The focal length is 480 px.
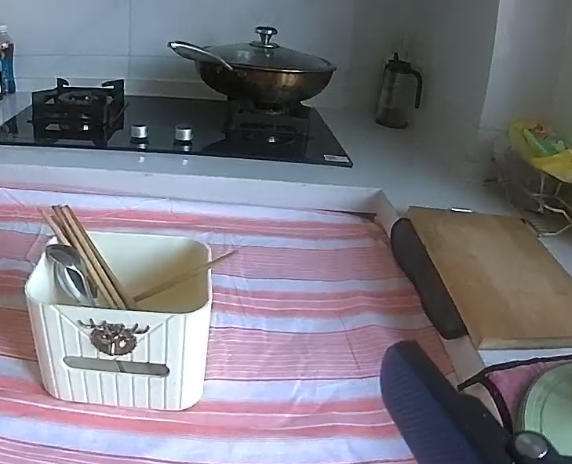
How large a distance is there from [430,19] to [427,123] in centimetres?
26.7

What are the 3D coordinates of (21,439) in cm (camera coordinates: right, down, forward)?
(-22.9, 19.7, 36.3)

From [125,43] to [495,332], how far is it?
117.0cm

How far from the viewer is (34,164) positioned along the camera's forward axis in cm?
75.7

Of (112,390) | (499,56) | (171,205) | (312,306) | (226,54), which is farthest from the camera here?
(226,54)

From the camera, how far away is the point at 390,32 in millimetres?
1277

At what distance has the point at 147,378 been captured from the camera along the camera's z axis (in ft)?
1.355

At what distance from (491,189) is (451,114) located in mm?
207

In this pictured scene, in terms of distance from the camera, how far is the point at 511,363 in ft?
1.527

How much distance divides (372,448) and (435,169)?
0.695 m

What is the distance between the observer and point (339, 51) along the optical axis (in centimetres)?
129.1

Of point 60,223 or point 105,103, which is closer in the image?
point 60,223

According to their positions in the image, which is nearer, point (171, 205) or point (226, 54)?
point (171, 205)

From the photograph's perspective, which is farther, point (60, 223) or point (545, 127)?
point (545, 127)

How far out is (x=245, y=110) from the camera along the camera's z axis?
101.0cm

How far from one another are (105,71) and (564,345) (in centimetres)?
126.6

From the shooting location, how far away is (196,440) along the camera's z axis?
1.351 feet

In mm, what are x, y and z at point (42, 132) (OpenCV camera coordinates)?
(-511, -212, 914)

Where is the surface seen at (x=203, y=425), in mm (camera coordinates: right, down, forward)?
(-71, 186, 430)

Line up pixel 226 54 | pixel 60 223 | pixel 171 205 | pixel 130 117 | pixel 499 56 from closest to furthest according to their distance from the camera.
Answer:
pixel 60 223
pixel 171 205
pixel 499 56
pixel 226 54
pixel 130 117

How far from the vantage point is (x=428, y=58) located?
115.0 cm

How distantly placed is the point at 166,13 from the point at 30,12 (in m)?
0.399

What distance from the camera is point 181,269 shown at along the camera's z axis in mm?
486
